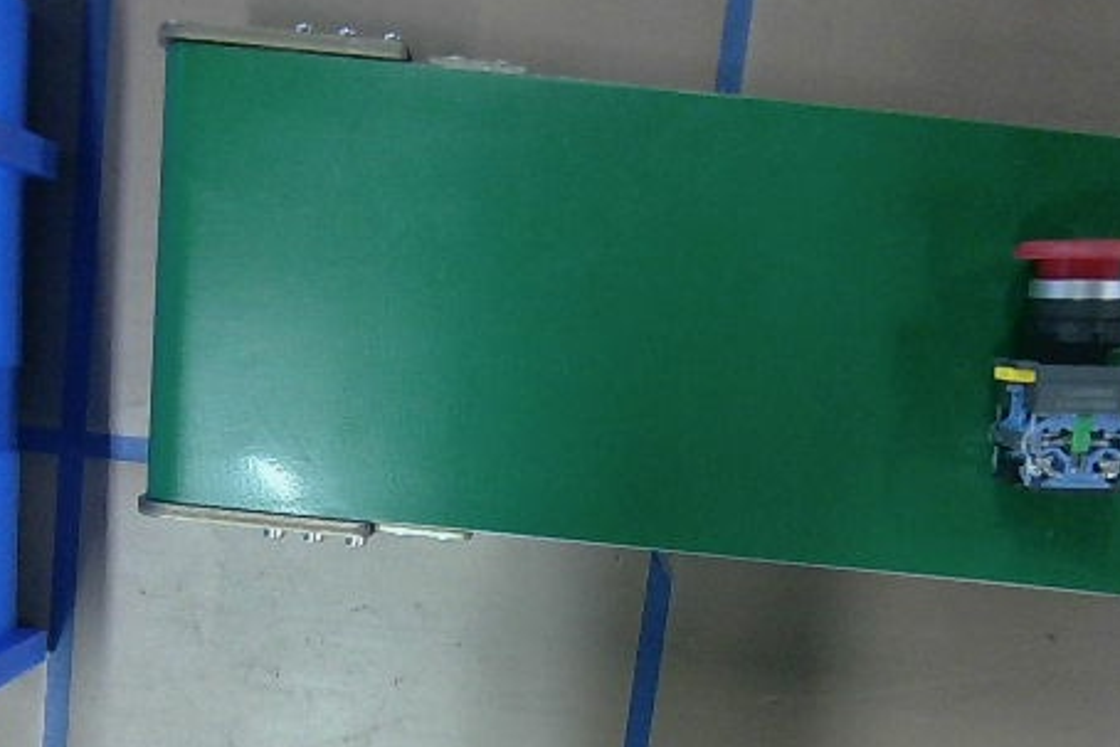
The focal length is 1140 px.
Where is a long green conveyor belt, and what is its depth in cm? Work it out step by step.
Location: (467, 299)
Opposite edges: (717, 552), (760, 101)
Apparent span = sqrt((760 - 717)^2 + (552 - 101)^2) = 453 px
Real span: about 14.8 cm
Depth = focal length * real span / apparent span = 1140 * 14.8 / 453 = 37.2 cm
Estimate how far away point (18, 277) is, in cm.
43.9
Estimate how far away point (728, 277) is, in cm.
37.8
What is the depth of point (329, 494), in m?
0.389
